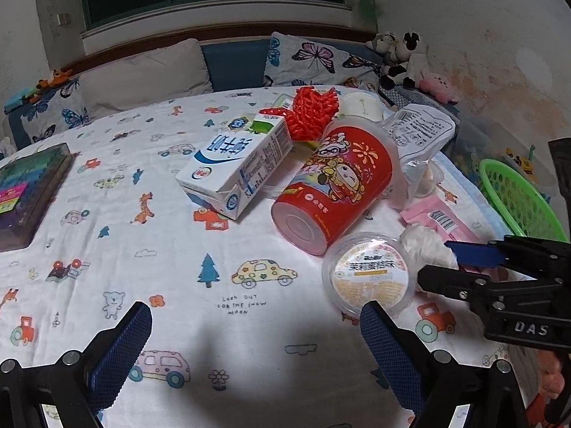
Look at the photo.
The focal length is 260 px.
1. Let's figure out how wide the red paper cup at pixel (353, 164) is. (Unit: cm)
6.3
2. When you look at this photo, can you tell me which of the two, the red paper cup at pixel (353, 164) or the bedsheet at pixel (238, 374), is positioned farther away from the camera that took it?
red paper cup
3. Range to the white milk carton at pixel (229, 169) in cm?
21.3
